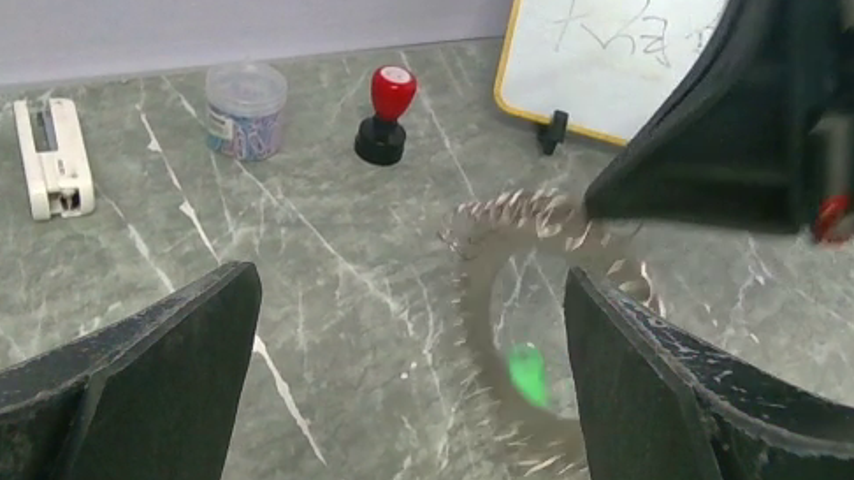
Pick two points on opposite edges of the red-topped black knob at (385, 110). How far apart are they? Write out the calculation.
Physical size ≈ 8.2 cm
Opposite edges: (375, 164), (395, 66)
Size in the image = √((395 − 375)² + (164 − 66)²) = 100 px
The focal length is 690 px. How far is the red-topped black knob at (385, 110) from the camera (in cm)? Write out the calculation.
Distance from the camera = focal length × physical size / size in the image = 690 × 8.2 / 100 = 56.6 cm
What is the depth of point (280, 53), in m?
0.68
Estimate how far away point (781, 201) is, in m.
0.25
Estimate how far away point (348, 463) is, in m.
0.37
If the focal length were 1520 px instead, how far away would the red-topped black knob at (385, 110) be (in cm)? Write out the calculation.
Distance from the camera = focal length × physical size / size in the image = 1520 × 8.2 / 100 = 124.6 cm
